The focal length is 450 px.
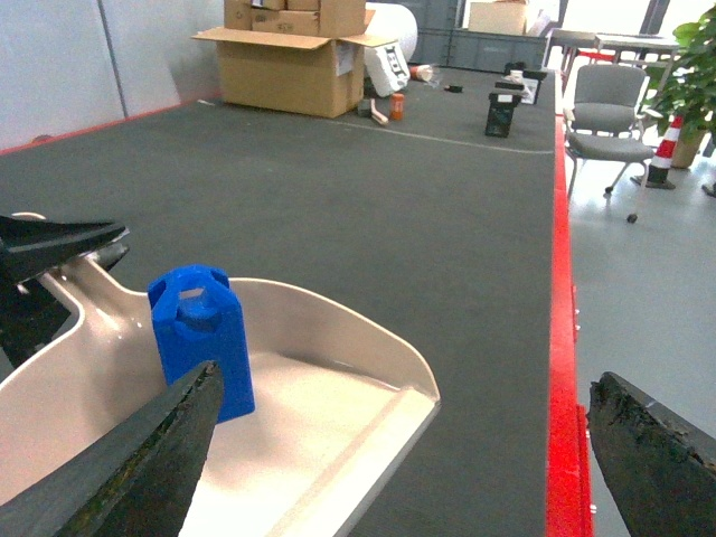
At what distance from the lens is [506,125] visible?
1.435 metres

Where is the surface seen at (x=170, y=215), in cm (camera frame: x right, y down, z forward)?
(-37.2, -11.9, 85.0)

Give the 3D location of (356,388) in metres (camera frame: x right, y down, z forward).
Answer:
(-0.006, 0.072, 0.287)

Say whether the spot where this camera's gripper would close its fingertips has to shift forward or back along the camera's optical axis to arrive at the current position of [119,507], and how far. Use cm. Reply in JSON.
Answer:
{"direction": "back", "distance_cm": 3.7}

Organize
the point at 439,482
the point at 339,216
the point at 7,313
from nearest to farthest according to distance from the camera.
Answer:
the point at 7,313, the point at 439,482, the point at 339,216

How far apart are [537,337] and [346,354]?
390 mm

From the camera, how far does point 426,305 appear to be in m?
0.648

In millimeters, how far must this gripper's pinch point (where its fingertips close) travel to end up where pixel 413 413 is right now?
181

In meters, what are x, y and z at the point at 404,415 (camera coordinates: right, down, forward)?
(0.023, 0.083, 0.268)

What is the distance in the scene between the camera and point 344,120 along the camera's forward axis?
1540 millimetres

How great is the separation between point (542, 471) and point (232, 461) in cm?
30.8

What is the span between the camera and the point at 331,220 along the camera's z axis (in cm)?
87.1

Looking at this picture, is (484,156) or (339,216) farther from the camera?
(484,156)

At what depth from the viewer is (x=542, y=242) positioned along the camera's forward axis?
0.846 m

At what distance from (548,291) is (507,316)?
0.366 feet

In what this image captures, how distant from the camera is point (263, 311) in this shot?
30.1cm

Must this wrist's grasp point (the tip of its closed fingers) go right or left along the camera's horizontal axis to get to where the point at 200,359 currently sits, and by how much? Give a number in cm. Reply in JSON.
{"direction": "left", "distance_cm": 9.9}

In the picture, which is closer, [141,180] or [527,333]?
[527,333]

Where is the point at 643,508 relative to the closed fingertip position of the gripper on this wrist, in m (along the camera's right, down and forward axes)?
(0.043, 0.020, -0.018)

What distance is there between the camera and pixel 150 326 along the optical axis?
27.6 cm

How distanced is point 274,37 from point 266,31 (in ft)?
0.305

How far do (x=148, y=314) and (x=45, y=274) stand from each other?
6.4 centimetres

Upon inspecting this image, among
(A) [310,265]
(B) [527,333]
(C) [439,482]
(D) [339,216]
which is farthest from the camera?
(D) [339,216]

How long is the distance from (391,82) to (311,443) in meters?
1.866

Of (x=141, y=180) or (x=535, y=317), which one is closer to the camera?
(x=535, y=317)

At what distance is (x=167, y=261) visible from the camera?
716mm

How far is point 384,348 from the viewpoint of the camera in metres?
0.289
